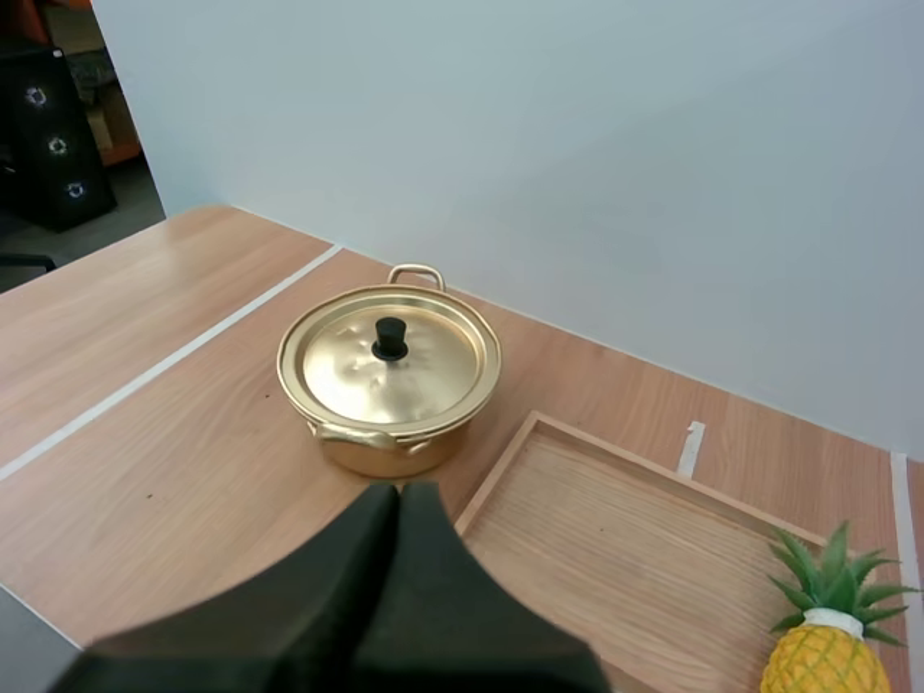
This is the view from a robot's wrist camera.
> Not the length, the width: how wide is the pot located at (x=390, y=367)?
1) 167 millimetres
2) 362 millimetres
1) 167 millimetres
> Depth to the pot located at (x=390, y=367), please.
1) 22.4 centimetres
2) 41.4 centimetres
2) 41.4 centimetres
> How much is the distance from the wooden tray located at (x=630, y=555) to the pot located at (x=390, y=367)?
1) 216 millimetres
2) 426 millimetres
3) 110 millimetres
1) 216 millimetres
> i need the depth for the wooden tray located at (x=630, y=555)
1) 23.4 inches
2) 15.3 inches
2) 15.3 inches
